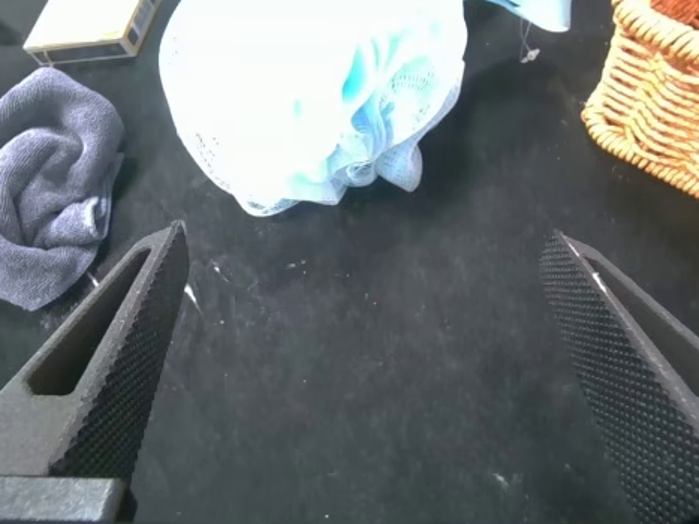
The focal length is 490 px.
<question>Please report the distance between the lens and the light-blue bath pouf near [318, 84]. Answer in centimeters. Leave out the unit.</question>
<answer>18.7</answer>
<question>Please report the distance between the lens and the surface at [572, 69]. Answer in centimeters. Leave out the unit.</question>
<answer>25.0</answer>
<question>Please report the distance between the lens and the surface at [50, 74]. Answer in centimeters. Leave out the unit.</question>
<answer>26.6</answer>
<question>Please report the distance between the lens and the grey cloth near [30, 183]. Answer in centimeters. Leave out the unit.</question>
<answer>26.1</answer>
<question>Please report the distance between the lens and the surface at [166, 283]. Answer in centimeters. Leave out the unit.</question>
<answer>11.0</answer>
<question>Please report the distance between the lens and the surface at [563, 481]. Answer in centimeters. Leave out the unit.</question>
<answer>17.4</answer>
